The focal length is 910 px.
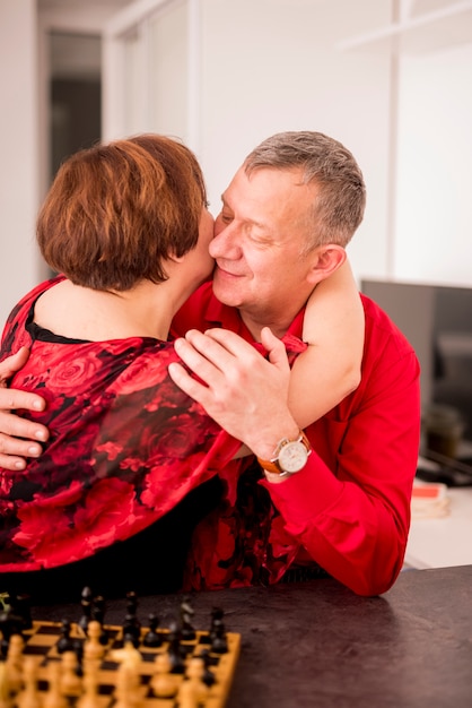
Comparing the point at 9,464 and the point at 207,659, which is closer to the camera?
the point at 207,659

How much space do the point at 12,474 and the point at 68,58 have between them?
567cm

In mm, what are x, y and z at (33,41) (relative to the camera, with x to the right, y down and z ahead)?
(-1285, -1979, 5777)

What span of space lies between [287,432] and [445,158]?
8.77 ft

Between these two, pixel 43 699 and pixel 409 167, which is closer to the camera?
pixel 43 699

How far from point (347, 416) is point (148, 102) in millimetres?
4263

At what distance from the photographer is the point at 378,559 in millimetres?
1415

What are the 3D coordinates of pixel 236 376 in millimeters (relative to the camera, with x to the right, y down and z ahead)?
(1, 32, 1332)

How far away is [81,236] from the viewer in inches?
54.9

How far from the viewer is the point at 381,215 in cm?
427

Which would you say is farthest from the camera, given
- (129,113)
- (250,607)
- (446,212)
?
(129,113)

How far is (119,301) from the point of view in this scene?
4.74 feet

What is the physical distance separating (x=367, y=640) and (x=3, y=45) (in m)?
5.32

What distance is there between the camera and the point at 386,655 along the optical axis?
46.5 inches

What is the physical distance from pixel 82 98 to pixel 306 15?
2.70 m

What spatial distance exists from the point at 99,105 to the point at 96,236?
18.0 feet

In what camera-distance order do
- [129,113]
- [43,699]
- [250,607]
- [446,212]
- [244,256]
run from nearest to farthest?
[43,699]
[250,607]
[244,256]
[446,212]
[129,113]

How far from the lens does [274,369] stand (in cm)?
138

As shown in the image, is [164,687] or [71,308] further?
[71,308]

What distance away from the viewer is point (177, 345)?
1.34 metres

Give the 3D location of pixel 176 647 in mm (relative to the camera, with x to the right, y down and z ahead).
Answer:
(-71, 351, 1092)

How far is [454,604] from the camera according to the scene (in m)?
1.36

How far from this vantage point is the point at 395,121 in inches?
167
